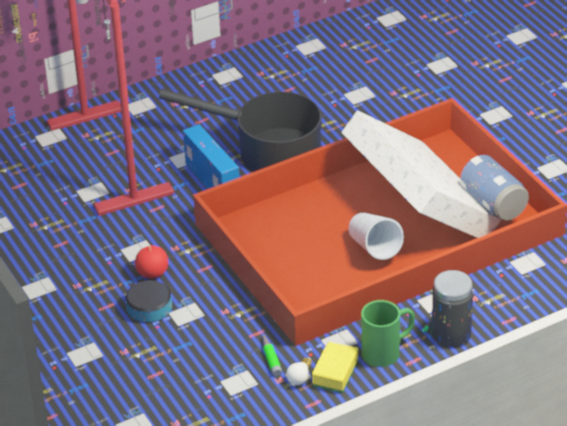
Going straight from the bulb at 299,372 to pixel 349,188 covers 2 ft.
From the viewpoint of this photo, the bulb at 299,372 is 11 ft away.
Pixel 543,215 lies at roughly 12 ft from the camera.
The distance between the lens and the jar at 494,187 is 12 ft.
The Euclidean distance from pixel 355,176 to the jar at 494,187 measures 1 ft.
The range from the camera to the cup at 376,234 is 12 ft.
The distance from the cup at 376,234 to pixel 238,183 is 1 ft.
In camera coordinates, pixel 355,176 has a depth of 13 ft.
